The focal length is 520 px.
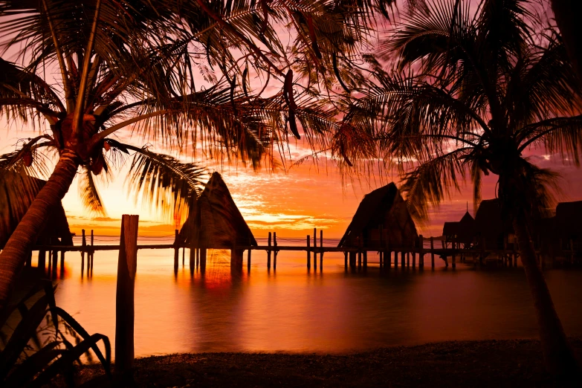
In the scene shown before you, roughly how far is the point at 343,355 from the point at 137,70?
182 inches

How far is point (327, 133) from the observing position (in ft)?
16.1

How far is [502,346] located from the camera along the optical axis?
6.68 metres

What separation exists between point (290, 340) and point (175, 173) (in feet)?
21.7

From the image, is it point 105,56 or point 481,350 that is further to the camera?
point 481,350

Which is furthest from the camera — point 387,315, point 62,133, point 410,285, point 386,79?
point 410,285

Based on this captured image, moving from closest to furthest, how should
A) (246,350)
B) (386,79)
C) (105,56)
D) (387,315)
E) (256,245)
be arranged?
(105,56) < (386,79) < (246,350) < (387,315) < (256,245)

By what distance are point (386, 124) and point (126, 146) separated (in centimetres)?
312

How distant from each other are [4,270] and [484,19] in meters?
5.05

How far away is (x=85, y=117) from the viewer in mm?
4582

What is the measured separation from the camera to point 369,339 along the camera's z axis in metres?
11.3

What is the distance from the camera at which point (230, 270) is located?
27812mm

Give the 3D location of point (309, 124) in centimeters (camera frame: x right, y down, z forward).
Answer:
(18, -66, 491)

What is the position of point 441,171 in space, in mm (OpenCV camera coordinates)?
(2022, -305, 6961)

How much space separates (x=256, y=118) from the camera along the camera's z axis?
531 centimetres

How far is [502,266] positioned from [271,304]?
23888 mm

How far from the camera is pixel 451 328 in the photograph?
500 inches

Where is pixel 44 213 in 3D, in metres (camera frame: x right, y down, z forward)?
(-1.95, 0.16, 4.08)

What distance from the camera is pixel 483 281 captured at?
85.0ft

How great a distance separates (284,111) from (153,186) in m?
2.32

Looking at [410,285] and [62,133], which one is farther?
[410,285]

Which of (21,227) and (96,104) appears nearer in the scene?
(21,227)

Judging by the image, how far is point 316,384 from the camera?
4902 millimetres
